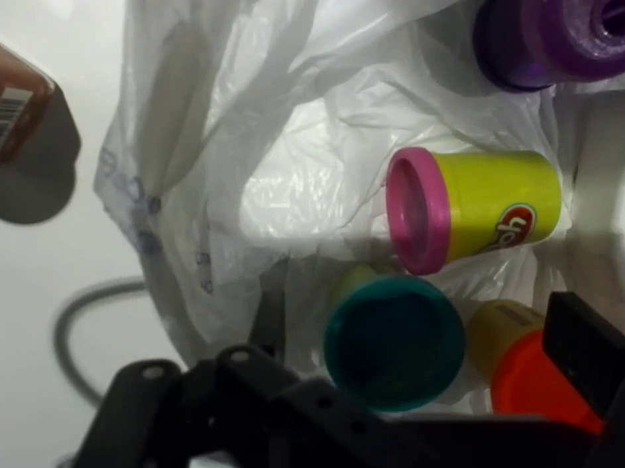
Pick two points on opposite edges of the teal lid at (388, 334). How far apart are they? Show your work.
Real size ≈ 4.8 cm
Endpoints: (364, 285), (424, 404)
Size in the image = √((424 − 364)² + (404 − 285)²) = 133 px
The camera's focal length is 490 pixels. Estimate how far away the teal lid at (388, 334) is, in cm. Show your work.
Distance from the camera = focal length × real size / size in the image = 490 × 4.8 / 133 = 17.7 cm
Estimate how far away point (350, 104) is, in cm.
19.8
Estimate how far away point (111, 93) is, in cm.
20.1
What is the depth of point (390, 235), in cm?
21.4
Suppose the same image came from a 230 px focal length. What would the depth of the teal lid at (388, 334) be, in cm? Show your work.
Distance from the camera = focal length × real size / size in the image = 230 × 4.8 / 133 = 8.3 cm
